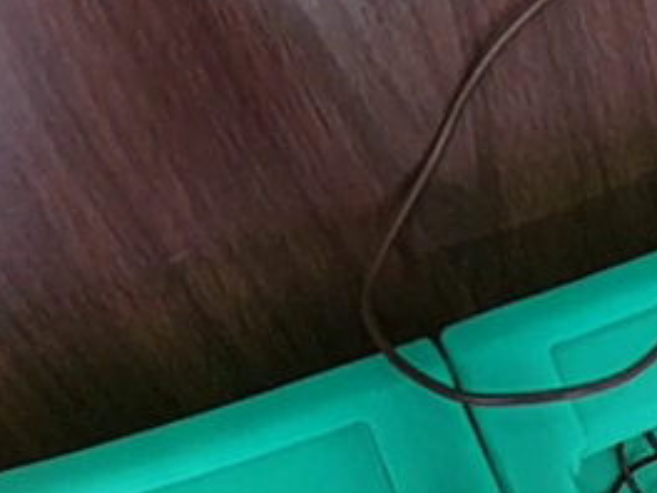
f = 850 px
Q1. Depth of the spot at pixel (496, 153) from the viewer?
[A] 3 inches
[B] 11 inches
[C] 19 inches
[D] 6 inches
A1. D

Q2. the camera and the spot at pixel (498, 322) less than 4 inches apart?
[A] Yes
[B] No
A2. B

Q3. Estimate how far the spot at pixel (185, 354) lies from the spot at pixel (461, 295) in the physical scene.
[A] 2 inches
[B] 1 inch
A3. A

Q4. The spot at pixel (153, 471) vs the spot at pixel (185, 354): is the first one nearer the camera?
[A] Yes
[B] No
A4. A

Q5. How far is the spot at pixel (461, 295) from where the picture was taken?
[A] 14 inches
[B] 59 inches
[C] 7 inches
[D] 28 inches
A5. C

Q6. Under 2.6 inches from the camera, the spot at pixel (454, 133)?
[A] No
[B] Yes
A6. A

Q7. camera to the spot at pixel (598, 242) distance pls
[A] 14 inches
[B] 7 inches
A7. B

